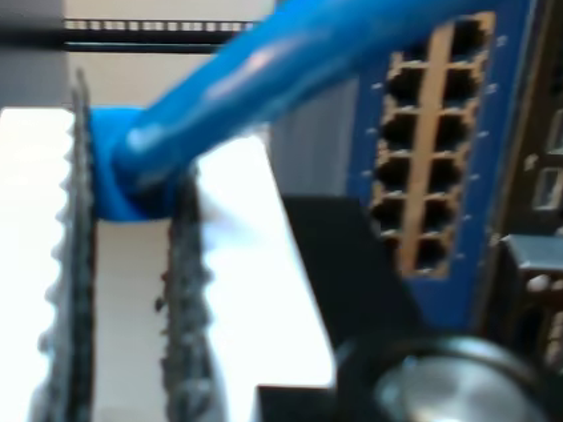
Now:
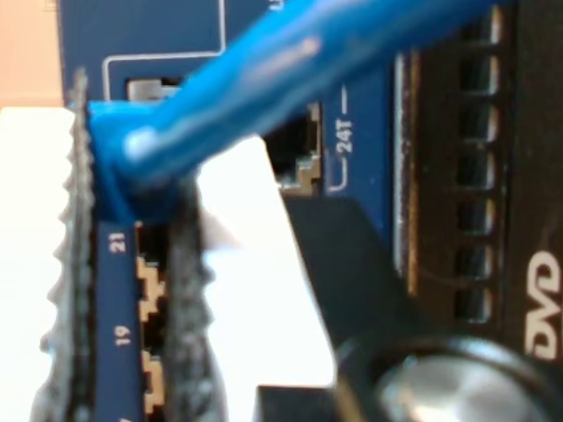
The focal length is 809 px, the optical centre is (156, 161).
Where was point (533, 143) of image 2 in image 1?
out of view
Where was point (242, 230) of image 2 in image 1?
moved
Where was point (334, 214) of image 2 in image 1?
on the gripper
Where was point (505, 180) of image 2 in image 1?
out of view
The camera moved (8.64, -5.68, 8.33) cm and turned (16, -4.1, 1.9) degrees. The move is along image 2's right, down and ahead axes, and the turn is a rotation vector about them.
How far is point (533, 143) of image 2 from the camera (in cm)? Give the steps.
Match in image 1: out of view, so can't triangulate
Depth by eye: about 9.6 cm
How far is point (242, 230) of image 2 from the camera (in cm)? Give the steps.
Match in image 1: it moved, so can't triangulate
Depth by eye: about 8.6 cm
